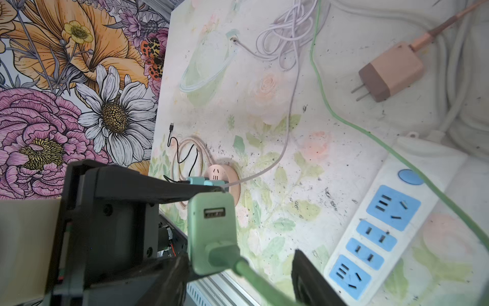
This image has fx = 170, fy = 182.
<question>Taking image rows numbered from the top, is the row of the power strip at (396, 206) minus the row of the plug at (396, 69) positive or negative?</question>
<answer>positive</answer>
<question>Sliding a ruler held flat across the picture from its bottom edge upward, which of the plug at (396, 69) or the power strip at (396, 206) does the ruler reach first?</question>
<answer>the power strip</answer>
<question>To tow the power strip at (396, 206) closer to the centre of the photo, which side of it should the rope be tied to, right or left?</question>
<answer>left</answer>
